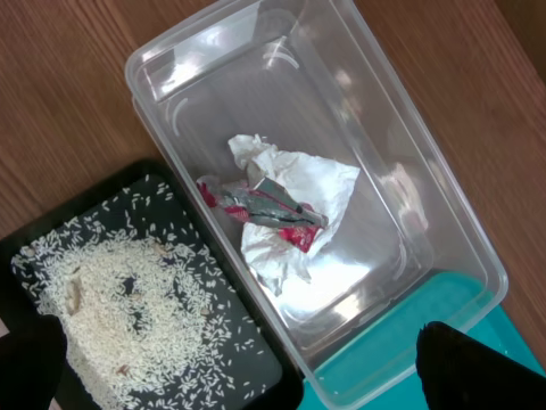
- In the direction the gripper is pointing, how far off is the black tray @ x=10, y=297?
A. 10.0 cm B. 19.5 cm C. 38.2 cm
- B. 19.5 cm
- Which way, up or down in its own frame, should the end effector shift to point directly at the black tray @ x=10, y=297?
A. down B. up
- A. down
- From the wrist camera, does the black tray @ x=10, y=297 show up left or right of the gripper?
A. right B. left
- B. left
